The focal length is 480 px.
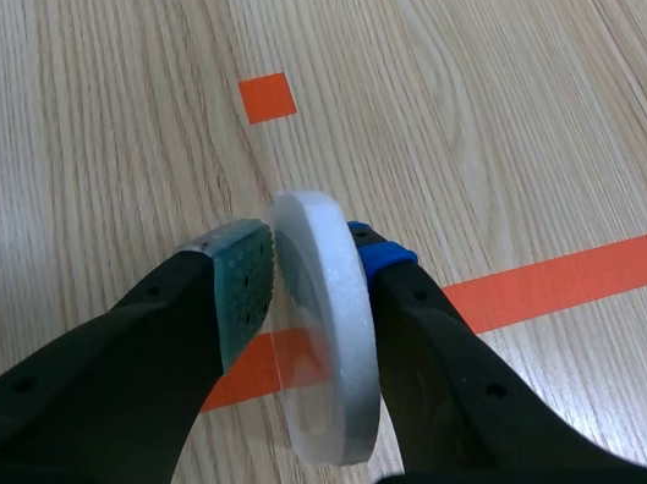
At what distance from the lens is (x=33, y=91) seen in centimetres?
18.8

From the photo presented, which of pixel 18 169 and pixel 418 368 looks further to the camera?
pixel 18 169

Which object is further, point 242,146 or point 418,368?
point 242,146

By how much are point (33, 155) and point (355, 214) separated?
12.3 centimetres

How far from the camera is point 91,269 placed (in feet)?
0.563

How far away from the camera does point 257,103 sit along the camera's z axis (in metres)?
0.197

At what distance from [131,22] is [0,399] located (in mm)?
182

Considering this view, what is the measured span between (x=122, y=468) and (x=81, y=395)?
0.017m

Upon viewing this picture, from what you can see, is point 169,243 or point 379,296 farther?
point 169,243

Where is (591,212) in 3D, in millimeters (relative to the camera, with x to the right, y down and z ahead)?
(117, -13, 202)

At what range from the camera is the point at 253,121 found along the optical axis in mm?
195

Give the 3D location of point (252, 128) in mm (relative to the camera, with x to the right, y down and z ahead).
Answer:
(-29, -46, 194)

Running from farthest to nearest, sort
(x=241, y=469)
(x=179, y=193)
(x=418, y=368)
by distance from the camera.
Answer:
(x=179, y=193) > (x=241, y=469) > (x=418, y=368)

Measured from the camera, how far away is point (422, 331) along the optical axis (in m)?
0.079

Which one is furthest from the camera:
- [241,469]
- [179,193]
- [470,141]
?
[470,141]

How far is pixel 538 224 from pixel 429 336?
143mm

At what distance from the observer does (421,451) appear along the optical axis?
80 millimetres

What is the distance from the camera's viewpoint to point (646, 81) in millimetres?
227

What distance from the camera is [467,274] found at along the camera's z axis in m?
0.187

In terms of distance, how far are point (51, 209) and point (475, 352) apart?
161mm

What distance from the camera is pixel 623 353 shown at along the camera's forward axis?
18.5 cm

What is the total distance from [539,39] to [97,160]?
20.8cm

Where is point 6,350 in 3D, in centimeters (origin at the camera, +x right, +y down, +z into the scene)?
(-10.4, 3.5, 16.1)
